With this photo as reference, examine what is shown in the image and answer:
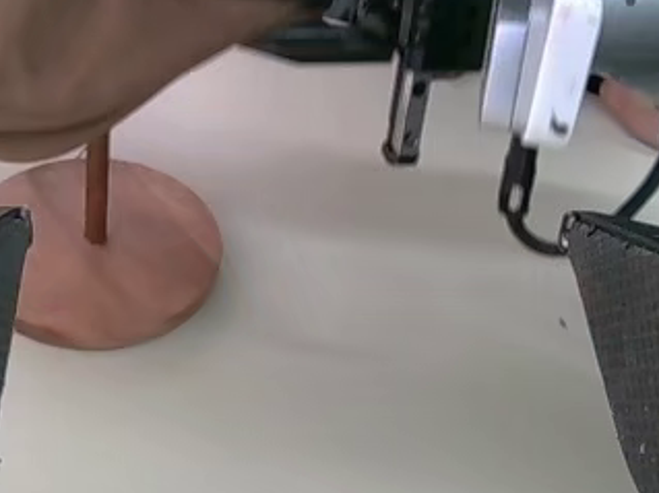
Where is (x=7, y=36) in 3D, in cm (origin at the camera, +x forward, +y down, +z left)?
(26.4, -7.2, 11.0)

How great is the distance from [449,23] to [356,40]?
46mm

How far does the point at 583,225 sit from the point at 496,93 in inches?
7.06

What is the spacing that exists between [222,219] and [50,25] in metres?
0.207

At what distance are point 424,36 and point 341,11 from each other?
3.6 centimetres

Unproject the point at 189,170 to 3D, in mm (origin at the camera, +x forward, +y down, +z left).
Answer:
(485, -46, 85)

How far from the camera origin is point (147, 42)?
0.922ft

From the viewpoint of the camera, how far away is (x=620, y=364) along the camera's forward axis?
95mm

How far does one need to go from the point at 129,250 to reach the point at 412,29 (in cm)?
19.4

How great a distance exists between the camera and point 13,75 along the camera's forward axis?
271 millimetres

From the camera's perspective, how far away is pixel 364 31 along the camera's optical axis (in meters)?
0.326

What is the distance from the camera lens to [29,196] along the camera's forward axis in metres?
0.424

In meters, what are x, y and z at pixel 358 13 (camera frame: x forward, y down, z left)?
(0.319, -0.092, -0.011)

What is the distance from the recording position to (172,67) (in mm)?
289

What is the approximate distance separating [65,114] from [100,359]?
0.445ft

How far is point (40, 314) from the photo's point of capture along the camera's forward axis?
37.4 cm

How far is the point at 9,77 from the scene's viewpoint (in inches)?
10.69

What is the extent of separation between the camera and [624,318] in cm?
9.4
